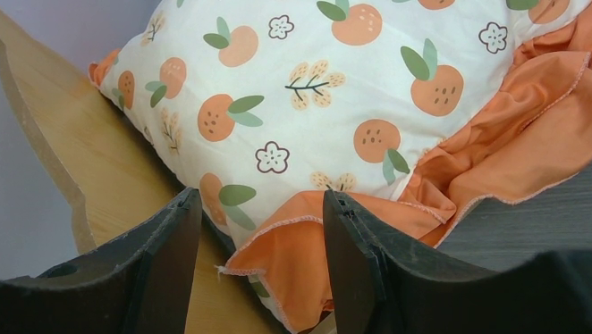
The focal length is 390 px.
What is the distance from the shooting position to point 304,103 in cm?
27.0

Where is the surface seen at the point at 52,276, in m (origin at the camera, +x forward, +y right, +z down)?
(0.069, -0.045, 0.020)

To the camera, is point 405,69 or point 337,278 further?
point 405,69

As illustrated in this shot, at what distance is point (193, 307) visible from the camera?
200mm

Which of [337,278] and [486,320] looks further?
[337,278]

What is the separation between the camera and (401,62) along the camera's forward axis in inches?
10.72

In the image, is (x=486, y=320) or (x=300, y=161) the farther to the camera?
(x=300, y=161)

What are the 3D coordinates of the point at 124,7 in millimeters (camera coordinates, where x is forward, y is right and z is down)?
(544, -252, -235)

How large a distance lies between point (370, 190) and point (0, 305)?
239 millimetres

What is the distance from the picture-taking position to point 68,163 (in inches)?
7.66

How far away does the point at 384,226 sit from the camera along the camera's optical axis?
0.350 ft

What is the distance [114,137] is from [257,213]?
14.5 cm

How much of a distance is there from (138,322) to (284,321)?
207mm

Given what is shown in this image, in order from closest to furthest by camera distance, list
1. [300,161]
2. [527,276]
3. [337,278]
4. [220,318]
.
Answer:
[527,276], [337,278], [220,318], [300,161]

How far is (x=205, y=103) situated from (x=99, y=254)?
0.222 metres

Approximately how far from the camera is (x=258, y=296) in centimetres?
28.2

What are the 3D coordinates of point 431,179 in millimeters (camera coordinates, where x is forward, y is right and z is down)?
(296, 101, 9)

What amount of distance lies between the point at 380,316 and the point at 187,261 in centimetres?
6.2

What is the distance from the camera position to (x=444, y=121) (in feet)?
0.914

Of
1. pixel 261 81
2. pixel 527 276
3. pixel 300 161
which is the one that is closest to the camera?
pixel 527 276

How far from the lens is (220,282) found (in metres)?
0.263

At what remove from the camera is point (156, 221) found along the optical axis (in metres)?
0.108

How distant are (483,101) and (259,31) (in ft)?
0.574
